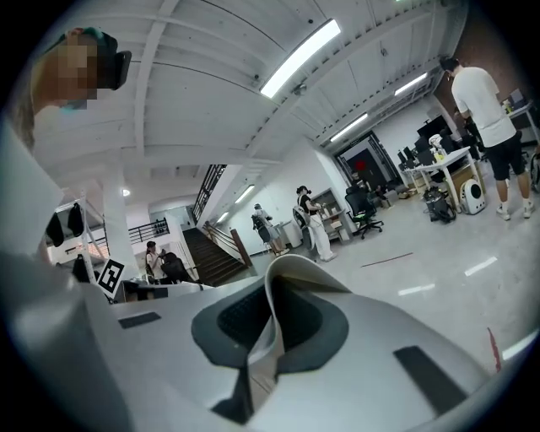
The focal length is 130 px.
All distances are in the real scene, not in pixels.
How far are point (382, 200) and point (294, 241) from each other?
3.04m

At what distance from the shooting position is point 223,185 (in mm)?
3633

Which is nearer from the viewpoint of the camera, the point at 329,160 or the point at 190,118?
the point at 190,118

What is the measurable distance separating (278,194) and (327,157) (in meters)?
2.03

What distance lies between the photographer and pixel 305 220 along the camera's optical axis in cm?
233.3

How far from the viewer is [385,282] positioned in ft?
3.26

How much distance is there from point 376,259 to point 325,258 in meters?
0.99

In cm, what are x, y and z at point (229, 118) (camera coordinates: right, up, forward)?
(-72.6, 157.0, 173.2)

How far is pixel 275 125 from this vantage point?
207.6 cm

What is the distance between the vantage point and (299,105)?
6.709ft

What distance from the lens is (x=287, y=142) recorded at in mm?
3107

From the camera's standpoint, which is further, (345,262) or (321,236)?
(321,236)

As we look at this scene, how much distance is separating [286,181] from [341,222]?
6.441 feet

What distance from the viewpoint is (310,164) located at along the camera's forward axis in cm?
314.2

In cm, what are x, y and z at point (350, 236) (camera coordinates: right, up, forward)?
(172.5, -49.2, 264.7)

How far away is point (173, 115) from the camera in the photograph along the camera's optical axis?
3.853 ft

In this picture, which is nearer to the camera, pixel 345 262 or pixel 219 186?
pixel 345 262

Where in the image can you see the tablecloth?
(283,278)
